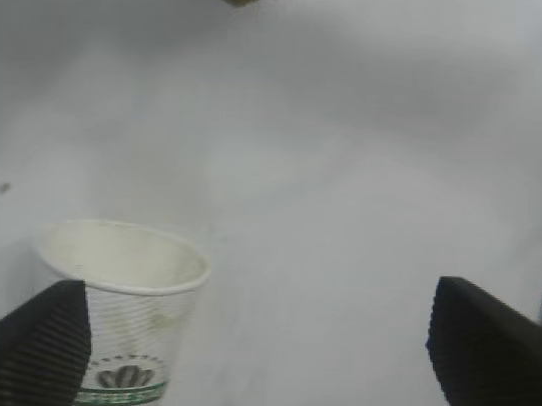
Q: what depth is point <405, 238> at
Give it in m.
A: 0.309
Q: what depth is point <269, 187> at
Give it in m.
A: 0.296
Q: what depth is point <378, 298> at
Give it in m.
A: 0.324
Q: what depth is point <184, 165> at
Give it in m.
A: 0.290
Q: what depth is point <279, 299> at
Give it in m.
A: 0.323
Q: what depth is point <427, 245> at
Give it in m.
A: 0.310
